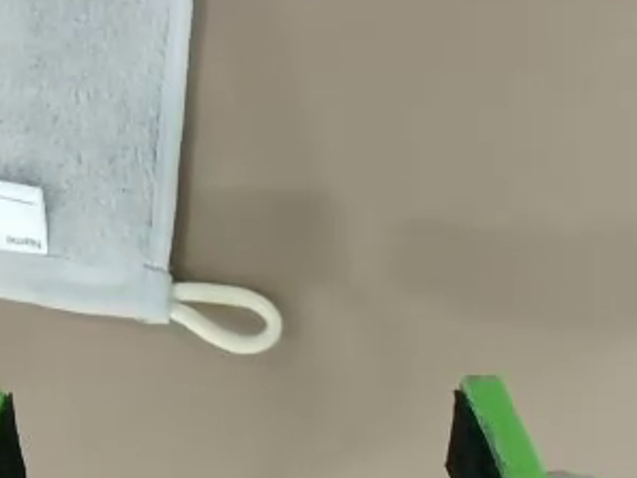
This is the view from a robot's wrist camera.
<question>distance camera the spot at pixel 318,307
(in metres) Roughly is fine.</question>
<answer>Maybe 0.25 metres.</answer>
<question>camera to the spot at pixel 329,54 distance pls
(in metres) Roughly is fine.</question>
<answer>Close to 0.23 metres.</answer>
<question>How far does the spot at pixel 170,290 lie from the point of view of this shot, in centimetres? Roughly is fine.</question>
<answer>Close to 25 centimetres.</answer>
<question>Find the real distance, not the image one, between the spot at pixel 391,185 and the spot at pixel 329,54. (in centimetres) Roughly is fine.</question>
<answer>Roughly 4 centimetres in a straight line.</answer>
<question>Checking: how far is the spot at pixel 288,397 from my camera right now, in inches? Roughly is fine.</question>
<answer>Depth: 10 inches.</answer>
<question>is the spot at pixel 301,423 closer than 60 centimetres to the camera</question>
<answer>yes</answer>
